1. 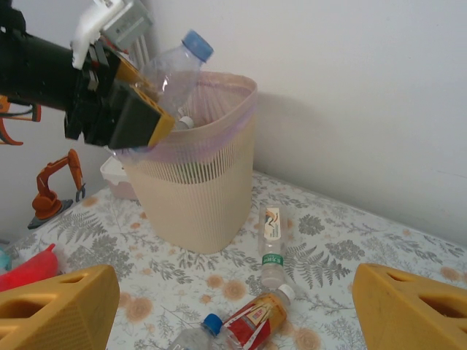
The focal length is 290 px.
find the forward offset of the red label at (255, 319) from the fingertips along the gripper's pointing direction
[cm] about 21.7 centimetres
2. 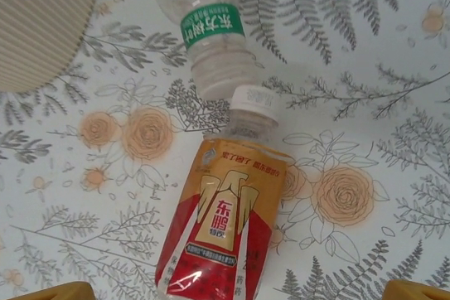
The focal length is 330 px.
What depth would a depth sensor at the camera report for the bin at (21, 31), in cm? about 21.0 centimetres
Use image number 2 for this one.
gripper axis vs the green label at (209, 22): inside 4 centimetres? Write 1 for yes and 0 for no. 0
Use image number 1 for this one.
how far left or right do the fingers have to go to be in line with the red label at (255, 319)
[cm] right: 3.1 centimetres
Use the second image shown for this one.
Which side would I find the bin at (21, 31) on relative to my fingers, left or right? left
